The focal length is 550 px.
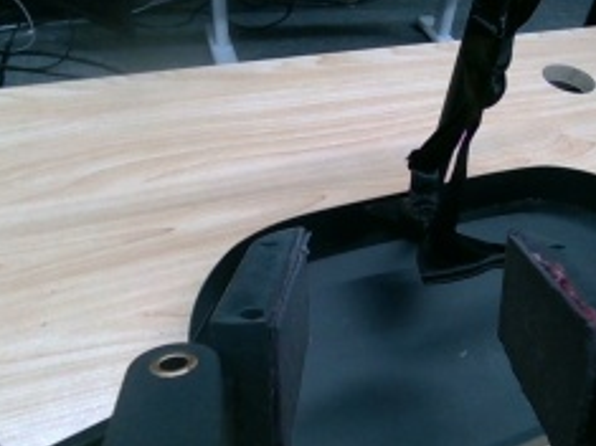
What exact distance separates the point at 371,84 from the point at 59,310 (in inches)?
11.55

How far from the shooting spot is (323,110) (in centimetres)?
42.7

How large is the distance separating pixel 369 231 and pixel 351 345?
0.075m

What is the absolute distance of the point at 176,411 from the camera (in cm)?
6.2

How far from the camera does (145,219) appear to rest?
339 mm

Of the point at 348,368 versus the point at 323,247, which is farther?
the point at 323,247

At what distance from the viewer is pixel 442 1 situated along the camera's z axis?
1736 millimetres

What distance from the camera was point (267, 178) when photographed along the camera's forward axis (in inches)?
14.50

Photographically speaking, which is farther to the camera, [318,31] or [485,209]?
[318,31]

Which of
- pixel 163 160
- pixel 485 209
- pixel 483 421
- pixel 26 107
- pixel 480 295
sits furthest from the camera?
pixel 26 107

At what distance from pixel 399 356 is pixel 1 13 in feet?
5.827

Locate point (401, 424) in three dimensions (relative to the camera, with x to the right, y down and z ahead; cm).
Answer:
(4.9, 9.4, 25.0)

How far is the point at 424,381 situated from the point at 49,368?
180 mm

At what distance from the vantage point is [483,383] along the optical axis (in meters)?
0.266

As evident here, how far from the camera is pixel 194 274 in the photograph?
0.311 m

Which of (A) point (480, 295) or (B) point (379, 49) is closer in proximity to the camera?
(A) point (480, 295)

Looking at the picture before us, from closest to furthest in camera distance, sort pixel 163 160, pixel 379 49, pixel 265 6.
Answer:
pixel 163 160 → pixel 379 49 → pixel 265 6

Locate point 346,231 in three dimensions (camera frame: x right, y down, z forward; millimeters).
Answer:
(29, 5, 318)

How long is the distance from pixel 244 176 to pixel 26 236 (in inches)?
5.20

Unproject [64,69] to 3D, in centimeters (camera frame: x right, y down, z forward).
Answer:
(-62.2, -41.2, 155.3)

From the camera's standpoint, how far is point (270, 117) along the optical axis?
0.416 meters

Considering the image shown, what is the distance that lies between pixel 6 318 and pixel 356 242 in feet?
0.616

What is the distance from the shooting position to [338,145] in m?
0.397
